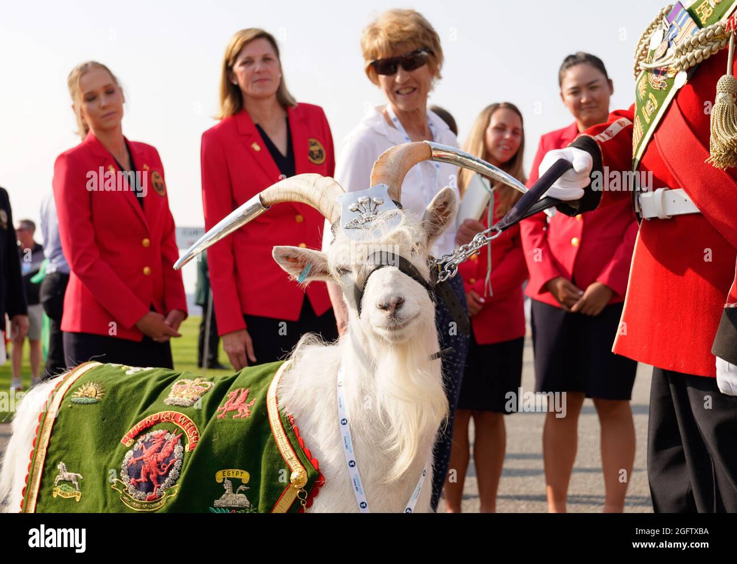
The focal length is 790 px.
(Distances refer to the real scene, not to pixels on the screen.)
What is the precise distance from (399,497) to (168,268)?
2.62 m

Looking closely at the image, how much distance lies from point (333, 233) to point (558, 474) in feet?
9.01

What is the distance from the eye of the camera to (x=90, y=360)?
15.0ft

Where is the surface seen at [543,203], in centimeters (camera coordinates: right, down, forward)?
(75, -34, 338)

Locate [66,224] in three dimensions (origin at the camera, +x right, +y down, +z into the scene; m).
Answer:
(-1.80, -0.34, 4.71)

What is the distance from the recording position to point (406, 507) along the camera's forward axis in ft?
10.9

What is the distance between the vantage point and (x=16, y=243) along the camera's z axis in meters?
5.78

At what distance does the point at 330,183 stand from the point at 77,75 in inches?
93.1

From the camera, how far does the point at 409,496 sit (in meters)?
3.37

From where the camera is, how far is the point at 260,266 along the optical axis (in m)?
4.67

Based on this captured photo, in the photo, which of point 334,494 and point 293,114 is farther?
point 293,114

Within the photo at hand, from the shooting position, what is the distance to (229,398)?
354 cm

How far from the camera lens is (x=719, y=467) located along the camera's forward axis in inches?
117

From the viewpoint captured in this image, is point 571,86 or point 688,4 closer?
point 688,4

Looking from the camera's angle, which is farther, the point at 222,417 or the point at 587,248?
the point at 587,248

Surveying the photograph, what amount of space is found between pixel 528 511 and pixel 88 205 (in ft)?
12.7

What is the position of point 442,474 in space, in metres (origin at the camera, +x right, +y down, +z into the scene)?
(0.41, 1.08, 4.41)

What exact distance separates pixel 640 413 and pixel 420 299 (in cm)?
794

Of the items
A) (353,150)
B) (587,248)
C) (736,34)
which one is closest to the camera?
(736,34)

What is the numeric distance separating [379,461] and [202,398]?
854mm

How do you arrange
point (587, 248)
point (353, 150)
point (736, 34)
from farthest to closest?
point (587, 248)
point (353, 150)
point (736, 34)

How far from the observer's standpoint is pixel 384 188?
11.3ft

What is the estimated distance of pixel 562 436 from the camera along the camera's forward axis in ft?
17.5
